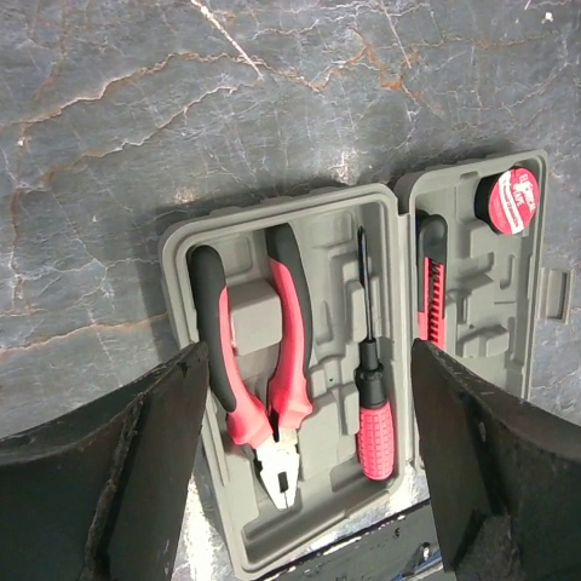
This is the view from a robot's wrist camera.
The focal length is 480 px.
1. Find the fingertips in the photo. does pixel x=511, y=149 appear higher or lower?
higher
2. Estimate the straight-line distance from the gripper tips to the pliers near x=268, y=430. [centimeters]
roughly 10.6 cm
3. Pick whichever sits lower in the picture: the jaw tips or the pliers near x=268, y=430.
the pliers near x=268, y=430
